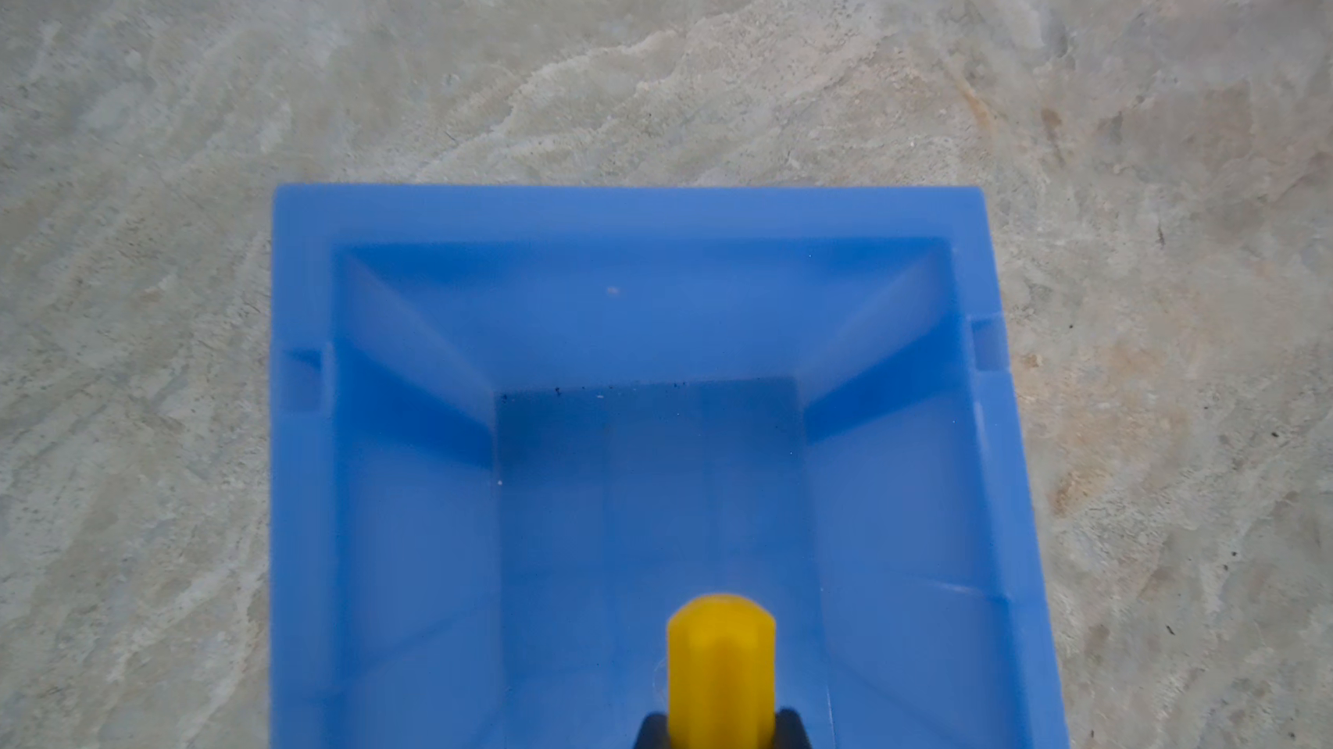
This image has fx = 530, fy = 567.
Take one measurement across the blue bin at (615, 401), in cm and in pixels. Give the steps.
Real span ≈ 15.7 cm
Edges: (272, 541), (1035, 541)
Apparent span = 1035 − 272 = 763 px
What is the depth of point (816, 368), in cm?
20.8
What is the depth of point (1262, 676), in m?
0.249
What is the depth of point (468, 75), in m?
0.229
